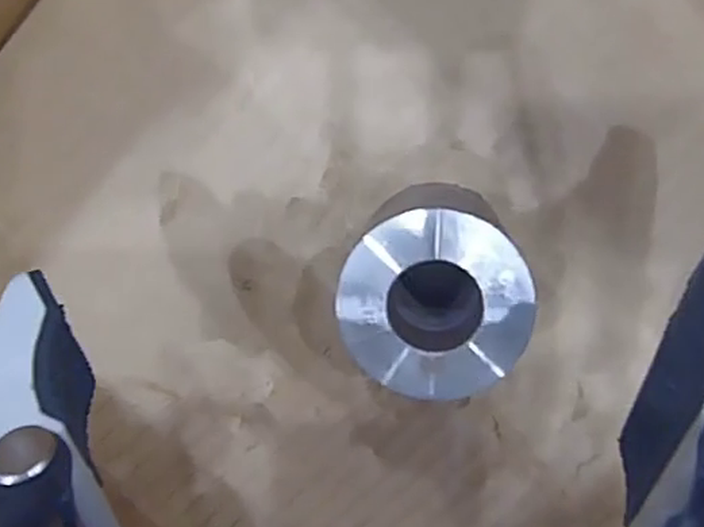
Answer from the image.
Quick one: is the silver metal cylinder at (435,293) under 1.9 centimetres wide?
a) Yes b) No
b)
